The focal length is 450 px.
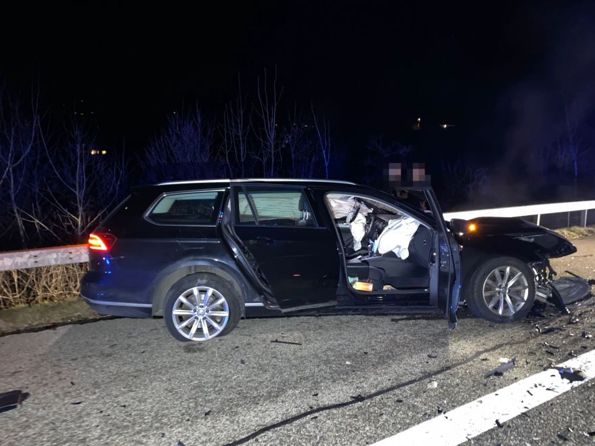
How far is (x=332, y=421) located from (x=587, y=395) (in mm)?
1946

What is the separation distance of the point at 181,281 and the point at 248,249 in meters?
0.73

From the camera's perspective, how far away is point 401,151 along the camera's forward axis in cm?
2853

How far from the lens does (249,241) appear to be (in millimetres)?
4443

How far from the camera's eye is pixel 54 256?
5.52m

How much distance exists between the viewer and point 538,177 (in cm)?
3558

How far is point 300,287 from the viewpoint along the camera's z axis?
4.49 metres

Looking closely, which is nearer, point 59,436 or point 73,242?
point 59,436

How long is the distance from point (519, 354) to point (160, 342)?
3.45 meters

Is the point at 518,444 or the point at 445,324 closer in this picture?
the point at 518,444

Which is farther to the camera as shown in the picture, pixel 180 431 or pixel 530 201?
pixel 530 201

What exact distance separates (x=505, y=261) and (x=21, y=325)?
5402 millimetres

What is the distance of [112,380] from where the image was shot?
12.3 feet

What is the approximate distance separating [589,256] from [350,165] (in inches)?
937

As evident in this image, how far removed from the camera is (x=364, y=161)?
29365mm

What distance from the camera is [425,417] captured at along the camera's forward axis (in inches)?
123

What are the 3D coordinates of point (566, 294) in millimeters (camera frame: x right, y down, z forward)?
(3320, 878, 5555)

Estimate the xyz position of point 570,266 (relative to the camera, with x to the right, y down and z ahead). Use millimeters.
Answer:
(4439, 703, 7298)

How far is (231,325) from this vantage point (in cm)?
456

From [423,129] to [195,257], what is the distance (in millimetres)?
40552

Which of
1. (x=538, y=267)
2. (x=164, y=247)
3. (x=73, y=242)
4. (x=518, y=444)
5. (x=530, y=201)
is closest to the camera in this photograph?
(x=518, y=444)

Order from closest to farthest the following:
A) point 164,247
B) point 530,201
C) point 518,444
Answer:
point 518,444 → point 164,247 → point 530,201

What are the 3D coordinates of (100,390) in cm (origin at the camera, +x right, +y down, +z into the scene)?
(-156, 133, 358)
